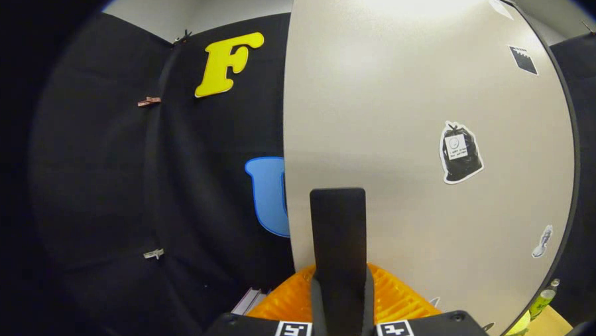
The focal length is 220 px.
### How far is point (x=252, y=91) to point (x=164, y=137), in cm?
About 37.4 cm

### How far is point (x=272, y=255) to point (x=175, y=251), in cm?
About 37.7 cm

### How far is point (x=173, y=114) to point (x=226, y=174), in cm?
About 34.8 cm

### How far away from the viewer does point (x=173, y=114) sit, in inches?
About 27.1 in

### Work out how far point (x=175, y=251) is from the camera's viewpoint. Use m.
About 0.649 m

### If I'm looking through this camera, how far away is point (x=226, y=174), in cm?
About 66.1 cm

